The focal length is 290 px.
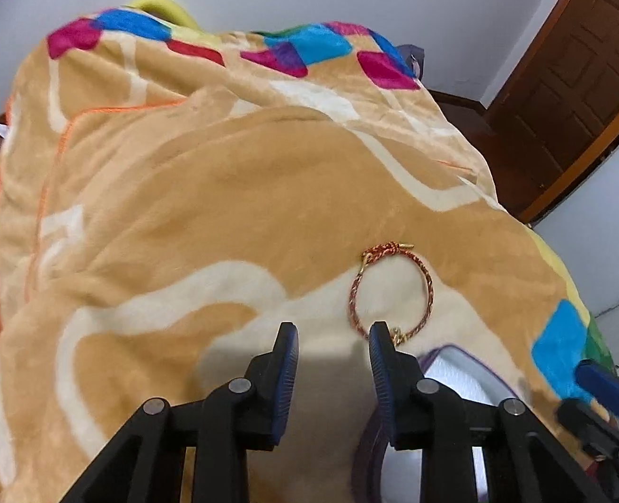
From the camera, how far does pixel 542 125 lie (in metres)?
1.231

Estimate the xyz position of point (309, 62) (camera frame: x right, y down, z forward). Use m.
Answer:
(-0.008, -0.351, 0.460)

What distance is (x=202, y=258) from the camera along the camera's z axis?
144mm

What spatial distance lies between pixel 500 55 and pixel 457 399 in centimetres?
217.8

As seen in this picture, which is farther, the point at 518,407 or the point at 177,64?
the point at 177,64

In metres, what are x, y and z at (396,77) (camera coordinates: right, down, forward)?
(0.160, -0.335, 0.469)

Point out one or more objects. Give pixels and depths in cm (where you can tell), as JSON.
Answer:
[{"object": "red-and-gold braided bracelet", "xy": [393, 294]}, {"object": "tan plush blanket", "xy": [192, 199], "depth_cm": 15.0}, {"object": "purple-rimmed jewelry case", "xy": [448, 370], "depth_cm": 12.9}]

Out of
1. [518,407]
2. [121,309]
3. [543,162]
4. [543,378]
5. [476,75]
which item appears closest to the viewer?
[518,407]

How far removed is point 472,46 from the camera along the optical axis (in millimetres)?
1218

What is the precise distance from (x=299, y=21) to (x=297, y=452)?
139.5 centimetres

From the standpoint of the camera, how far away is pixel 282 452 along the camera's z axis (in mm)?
114

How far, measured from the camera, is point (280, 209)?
6.29 inches

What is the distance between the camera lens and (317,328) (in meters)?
0.152

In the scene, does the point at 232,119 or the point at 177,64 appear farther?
the point at 177,64

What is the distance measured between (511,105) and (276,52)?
5.926 ft

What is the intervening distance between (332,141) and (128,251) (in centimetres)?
14.7

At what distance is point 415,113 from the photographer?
450 mm

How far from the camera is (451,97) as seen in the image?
1599mm
